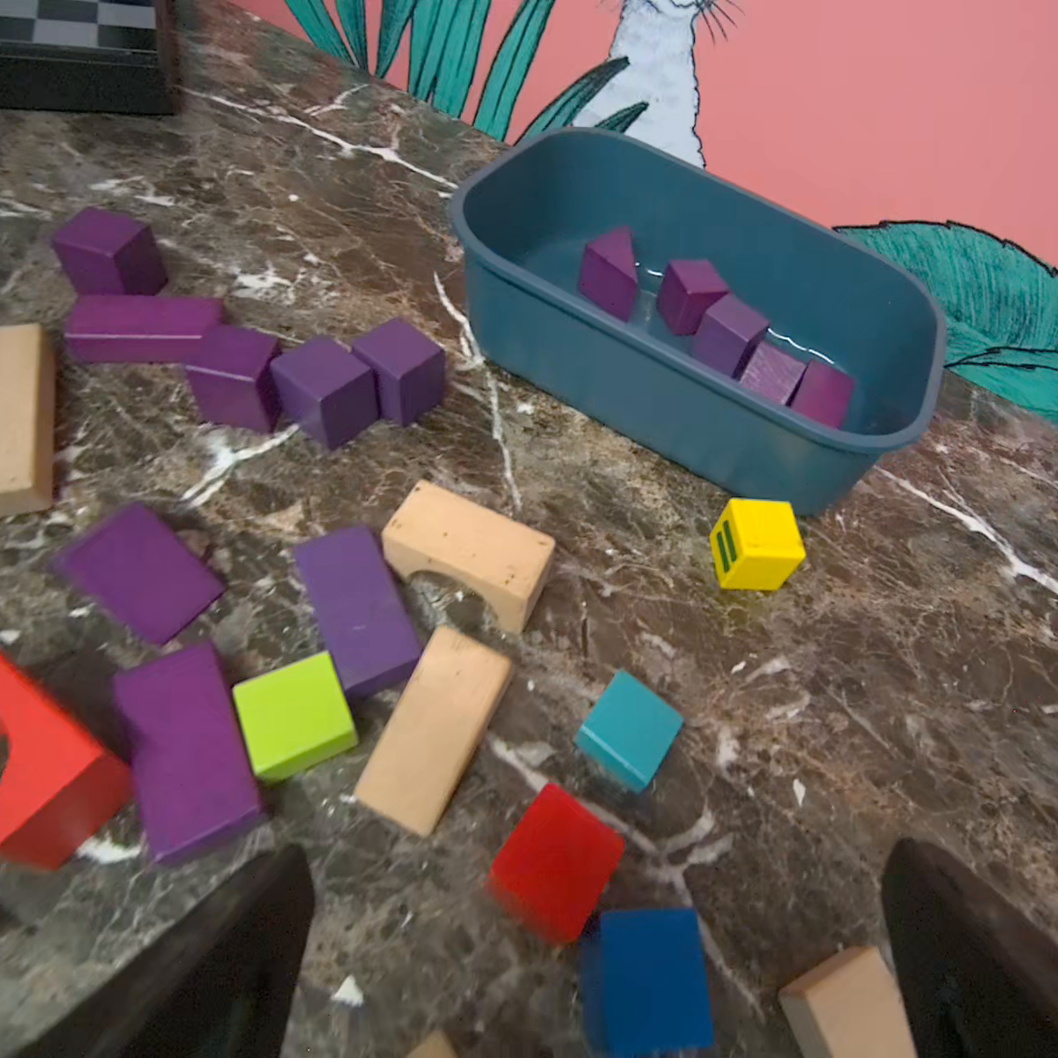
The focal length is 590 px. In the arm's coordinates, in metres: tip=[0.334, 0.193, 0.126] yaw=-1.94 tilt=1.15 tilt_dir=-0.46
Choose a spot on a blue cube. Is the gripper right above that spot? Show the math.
Blue cube: pixel (627, 733)
Going straight down, the gripper lands at: (511, 965)
Error right in the picture ≈ 0.033 m
Error up in the picture ≈ 0.064 m
Picture right, in the arm's axes = (cos(yaw), sin(yaw)) = (cos(-1.94), sin(-1.94)) = (-0.361, -0.933)
Picture up, in the arm's axes = (-sin(yaw), cos(yaw)) = (0.933, -0.361)
Move = error right * picture right + error up * picture up = 0.033 * (-0.361, -0.933) + 0.064 * (0.933, -0.361) = (0.048, -0.054) m
Target = tip + move = (0.334, 0.193) + (0.048, -0.054) = (0.382, 0.139) m
Distance to move = sqrt(0.048^2 + (-0.054)^2) = 0.072 m
Lined up (within 0.02 m)? 0.072 >= 0.02, so no
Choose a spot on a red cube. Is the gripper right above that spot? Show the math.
Red cube: pixel (562, 853)
Going straight down, the gripper lands at: (511, 965)
Error right in the picture ≈ 0.009 m
Error up in the picture ≈ 0.023 m
Picture right, in the arm's axes = (cos(yaw), sin(yaw)) = (cos(-1.94), sin(-1.94)) = (-0.361, -0.933)
Picture up, in the arm's axes = (-sin(yaw), cos(yaw)) = (0.933, -0.361)
Move = error right * picture right + error up * picture up = 0.009 * (-0.361, -0.933) + 0.023 * (0.933, -0.361) = (0.018, -0.017) m
Target = tip + move = (0.334, 0.193) + (0.018, -0.017) = (0.352, 0.176) m
Distance to move = sqrt(0.018^2 + (-0.017)^2) = 0.025 m
Lined up (within 0.02 m)? 0.025 >= 0.02, so no
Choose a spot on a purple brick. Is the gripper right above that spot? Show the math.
Purple brick: pixel (192, 777)
Going straight down, the gripper lands at: (511, 965)
Error right in the picture ≈ -0.101 m
Error up in the picture ≈ 0.039 m
Picture right, in the arm's axes = (cos(yaw), sin(yaw)) = (cos(-1.94), sin(-1.94)) = (-0.361, -0.933)
Picture up, in the arm's axes = (-sin(yaw), cos(yaw)) = (0.933, -0.361)
Move = error right * picture right + error up * picture up = -0.101 * (-0.361, -0.933) + 0.039 * (0.933, -0.361) = (0.073, 0.080) m
Target = tip + move = (0.334, 0.193) + (0.073, 0.080) = (0.407, 0.273) m
Distance to move = sqrt(0.073^2 + 0.080^2) = 0.108 m
Lined up (within 0.02 m)? 0.108 >= 0.02, so no
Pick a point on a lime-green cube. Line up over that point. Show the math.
Lime-green cube: pixel (292, 707)
Going straight down, the gripper lands at: (511, 965)
Error right in the picture ≈ -0.080 m
Error up in the picture ≈ 0.061 m
Picture right, in the arm's axes = (cos(yaw), sin(yaw)) = (cos(-1.94), sin(-1.94)) = (-0.361, -0.933)
Picture up, in the arm's axes = (-sin(yaw), cos(yaw)) = (0.933, -0.361)
Move = error right * picture right + error up * picture up = -0.080 * (-0.361, -0.933) + 0.061 * (0.933, -0.361) = (0.086, 0.053) m
Target = tip + move = (0.334, 0.193) + (0.086, 0.053) = (0.420, 0.246) m
Distance to move = sqrt(0.086^2 + 0.053^2) = 0.101 m
Already lined up (within 0.02 m)? 0.101 >= 0.02, so no
